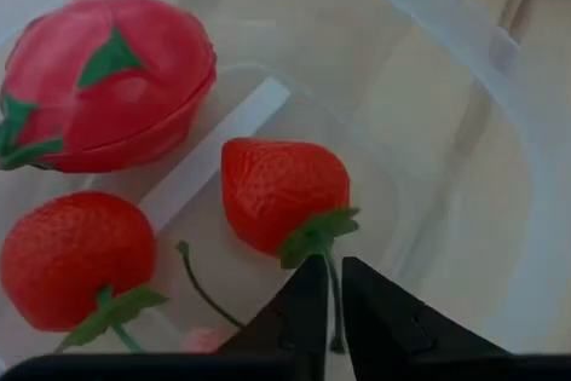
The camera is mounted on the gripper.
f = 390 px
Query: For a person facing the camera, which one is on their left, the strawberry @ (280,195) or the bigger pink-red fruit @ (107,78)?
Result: the strawberry
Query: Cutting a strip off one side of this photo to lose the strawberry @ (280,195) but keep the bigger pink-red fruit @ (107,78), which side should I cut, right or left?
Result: right
